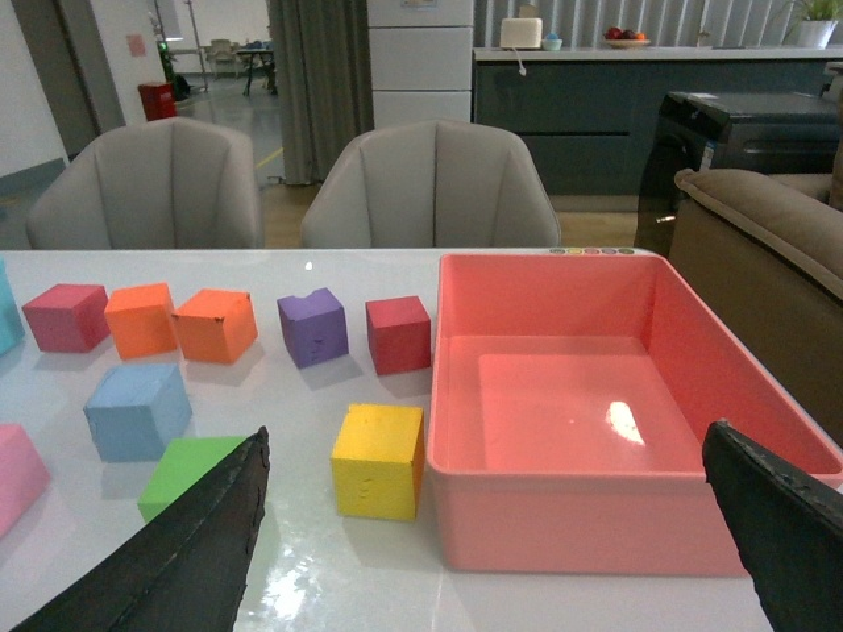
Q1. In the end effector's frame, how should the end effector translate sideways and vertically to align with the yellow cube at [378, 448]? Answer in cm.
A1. Left by 4.0cm, down by 19.9cm

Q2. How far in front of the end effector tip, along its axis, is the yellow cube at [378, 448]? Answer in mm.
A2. 207mm

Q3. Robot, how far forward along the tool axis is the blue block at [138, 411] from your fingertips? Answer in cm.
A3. 26.0cm

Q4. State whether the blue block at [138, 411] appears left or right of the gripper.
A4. Left

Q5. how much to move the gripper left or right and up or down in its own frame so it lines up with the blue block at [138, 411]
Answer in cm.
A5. Left by 24.4cm, down by 21.1cm

